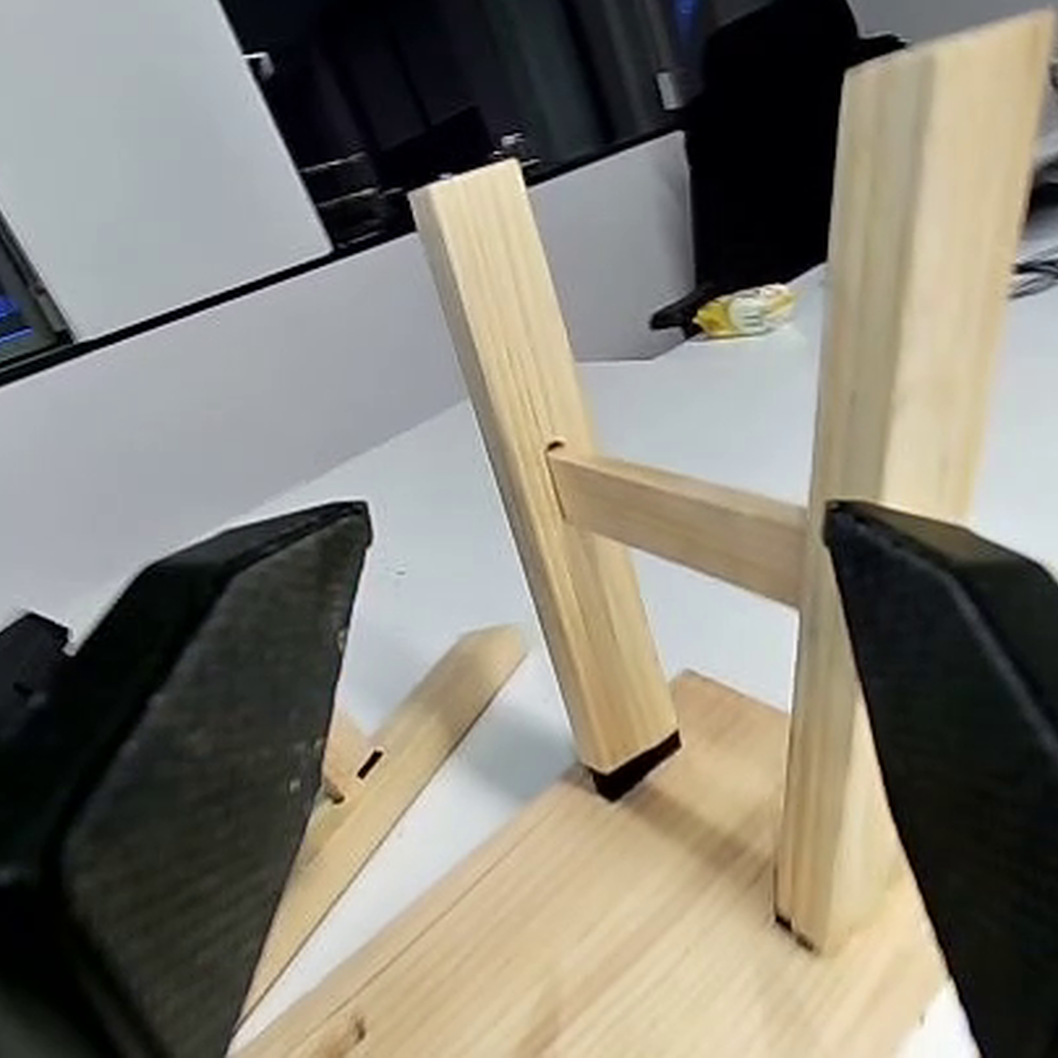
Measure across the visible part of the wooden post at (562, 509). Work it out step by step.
Physical size ≈ 21.7 cm
Opposite edges: (462, 178), (643, 775)
Apparent size = √((643 − 462)² + (775 − 178)²) = 624 px
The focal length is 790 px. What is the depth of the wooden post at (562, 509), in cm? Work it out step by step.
Depth = focal length × physical size ÷ apparent size = 790 × 21.7 ÷ 624 = 27.5 cm
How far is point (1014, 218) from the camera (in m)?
0.148
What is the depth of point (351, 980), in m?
0.251
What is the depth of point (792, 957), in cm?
20.9
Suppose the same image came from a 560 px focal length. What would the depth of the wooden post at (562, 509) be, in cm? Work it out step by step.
Depth = focal length × physical size ÷ apparent size = 560 × 21.7 ÷ 624 = 19.5 cm
